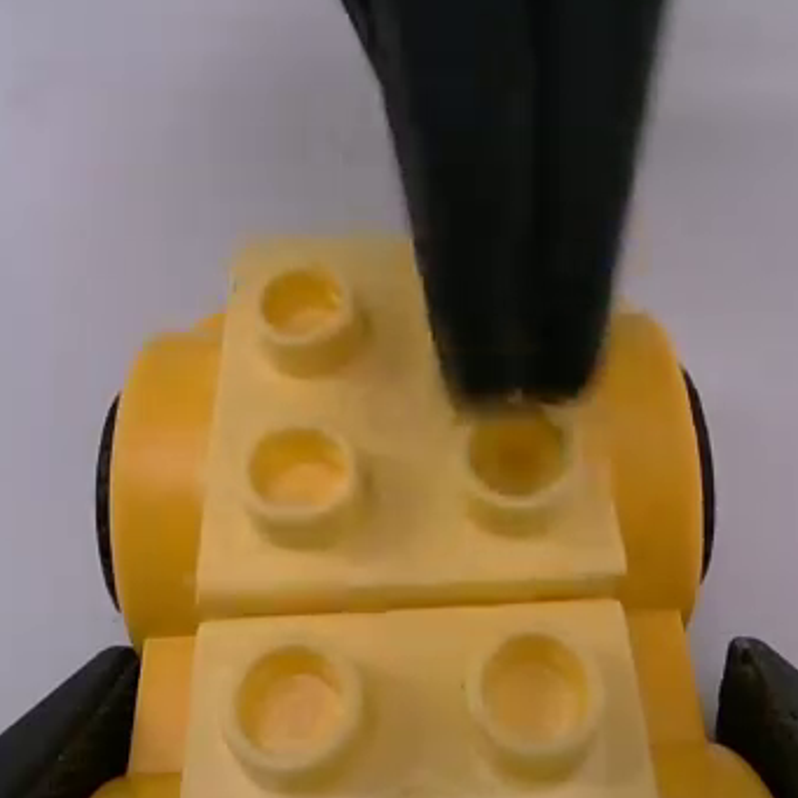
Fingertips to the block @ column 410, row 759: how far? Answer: 3.5 centimeters.
